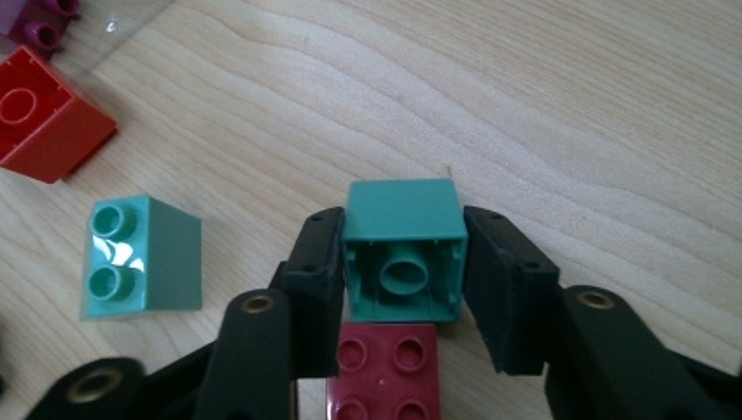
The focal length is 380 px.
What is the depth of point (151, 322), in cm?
12.4
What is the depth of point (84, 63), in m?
0.15
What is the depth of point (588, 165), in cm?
12.6
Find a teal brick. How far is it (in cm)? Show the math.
Position in the image: (142, 242)
Endpoints: (141, 196), (141, 310)
Apparent size = 310 - 196 = 114 px
True size ~ 3.1 cm
Depth = focal length * true size / apparent size = 380 * 3.1 / 114 = 10.3 cm
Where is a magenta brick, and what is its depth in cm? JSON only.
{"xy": [382, 389], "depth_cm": 10.4}
